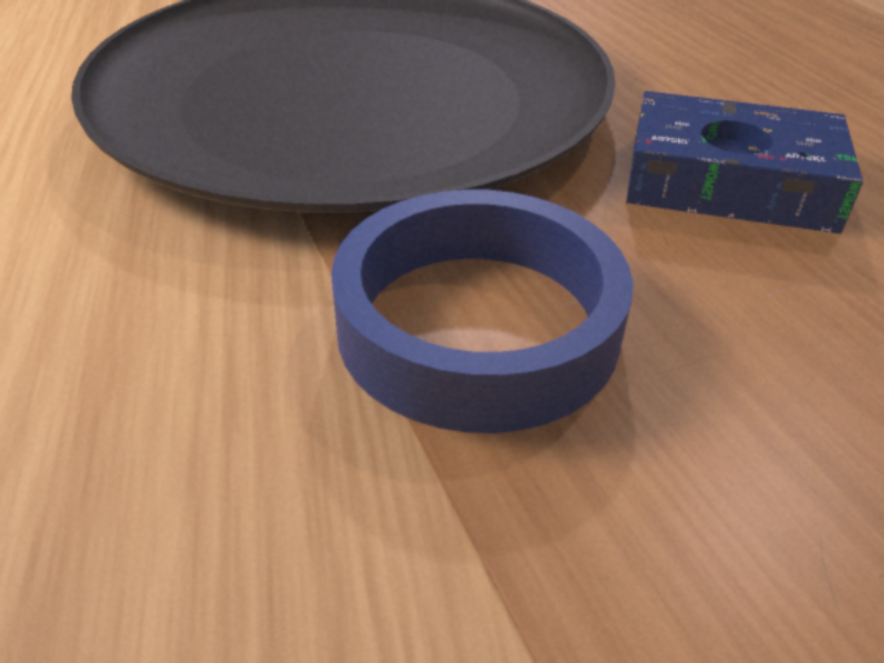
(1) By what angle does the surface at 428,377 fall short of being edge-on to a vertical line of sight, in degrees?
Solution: 0
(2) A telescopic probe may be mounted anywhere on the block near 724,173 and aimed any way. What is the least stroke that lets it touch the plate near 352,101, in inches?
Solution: 0.5
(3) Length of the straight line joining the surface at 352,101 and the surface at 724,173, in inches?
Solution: 7.0
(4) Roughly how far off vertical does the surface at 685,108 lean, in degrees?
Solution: 90
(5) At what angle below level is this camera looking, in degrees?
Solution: 42
